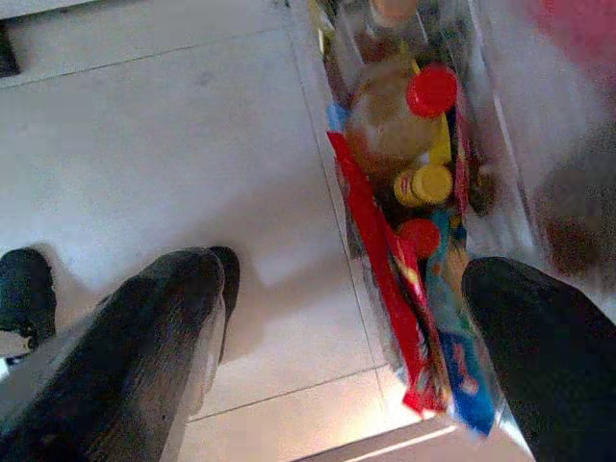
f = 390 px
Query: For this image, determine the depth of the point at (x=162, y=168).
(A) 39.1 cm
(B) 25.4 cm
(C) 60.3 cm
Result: C
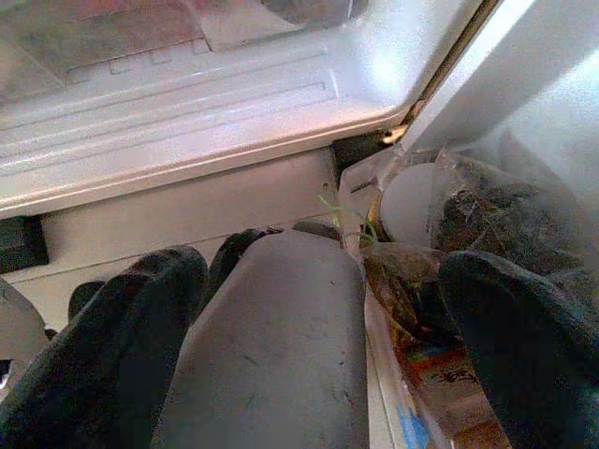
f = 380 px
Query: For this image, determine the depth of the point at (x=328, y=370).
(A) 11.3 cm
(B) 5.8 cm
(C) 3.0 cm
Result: A
